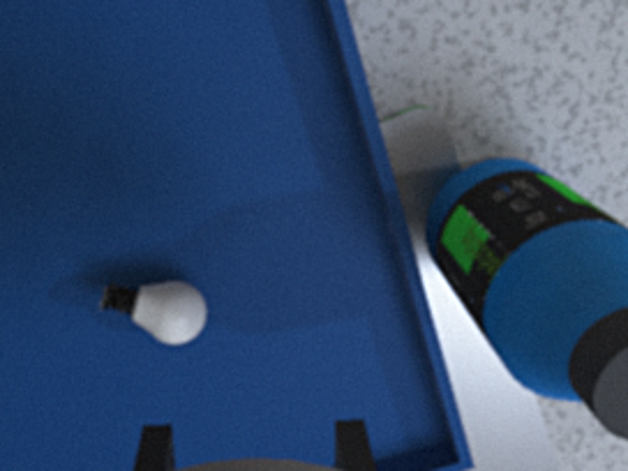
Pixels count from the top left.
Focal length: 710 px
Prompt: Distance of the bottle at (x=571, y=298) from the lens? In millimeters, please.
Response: I'd say 181 millimeters.

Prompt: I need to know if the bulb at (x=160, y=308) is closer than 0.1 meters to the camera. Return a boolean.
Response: False

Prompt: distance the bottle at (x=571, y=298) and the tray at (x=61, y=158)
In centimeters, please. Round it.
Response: approx 16 centimeters

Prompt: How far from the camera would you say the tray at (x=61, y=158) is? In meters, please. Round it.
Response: Roughly 0.23 meters.

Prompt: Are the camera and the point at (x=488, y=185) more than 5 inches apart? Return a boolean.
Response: True

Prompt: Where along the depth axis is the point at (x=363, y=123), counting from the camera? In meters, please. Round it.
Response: I'd say 0.23 meters.

